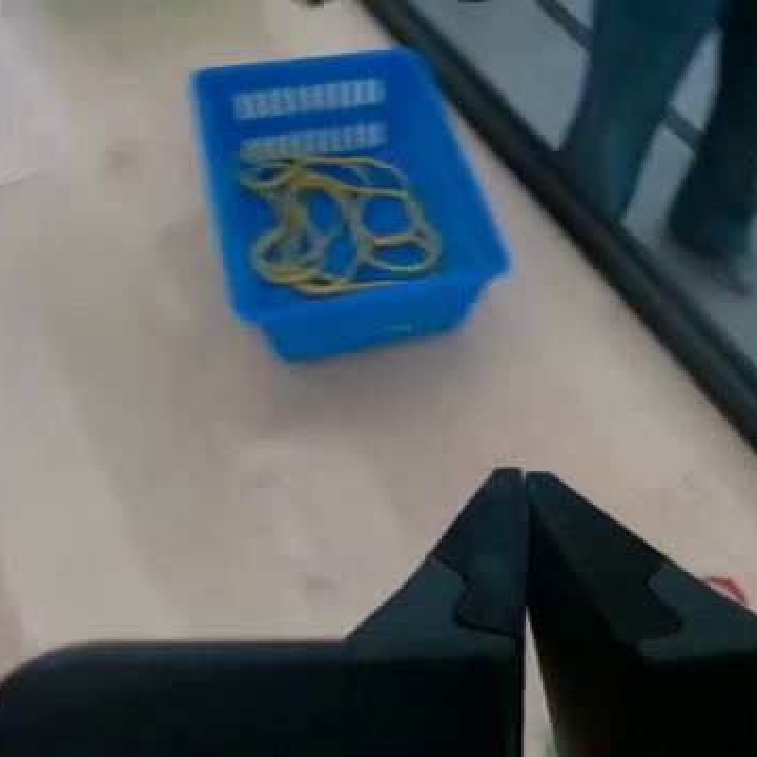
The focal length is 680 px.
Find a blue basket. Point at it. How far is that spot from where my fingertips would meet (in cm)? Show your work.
Where the fingertips would meet: pixel (526, 498), depth ≈ 10.9 cm
Blue basket: pixel (339, 104), depth ≈ 35.7 cm
Forward = object depth - fingertip depth = 35.7 - 10.9 = 24.8 cm
Right of the fingertips ≈ -7.4 cm
Down from the fingertips ≈ -16.5 cm
Straight-line distance = √(forward² + right² + down²) = √(24.8² + (-7.4)² + (-16.5)²) = 30.7 cm
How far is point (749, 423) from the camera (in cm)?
31.5
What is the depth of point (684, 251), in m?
1.532
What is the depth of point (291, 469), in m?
0.290
